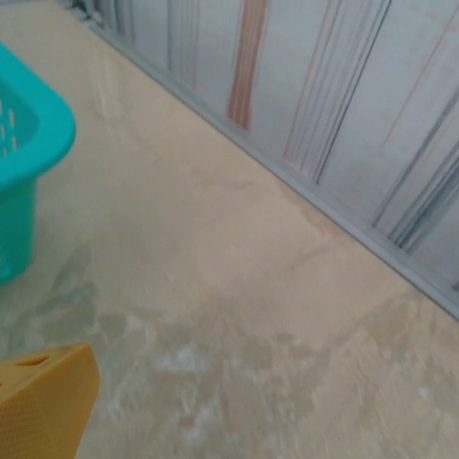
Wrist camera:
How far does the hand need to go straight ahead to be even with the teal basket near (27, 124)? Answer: 9.7 cm.
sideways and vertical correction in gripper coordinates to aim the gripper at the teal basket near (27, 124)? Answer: Left 11.4 cm and up 3.9 cm.
